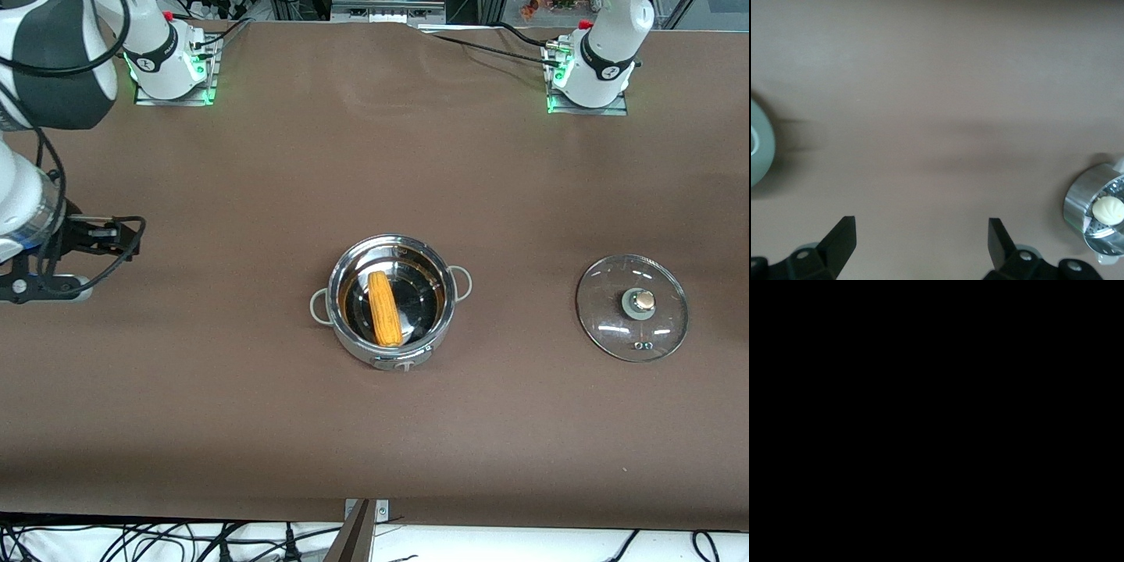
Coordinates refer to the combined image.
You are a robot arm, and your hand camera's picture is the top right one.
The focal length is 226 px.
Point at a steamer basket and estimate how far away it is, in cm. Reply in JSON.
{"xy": [1085, 210], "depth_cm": 54.4}
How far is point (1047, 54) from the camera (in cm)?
52.3
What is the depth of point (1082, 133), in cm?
58.3
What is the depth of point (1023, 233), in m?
0.64
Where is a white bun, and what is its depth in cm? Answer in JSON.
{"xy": [1108, 211], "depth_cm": 60.1}
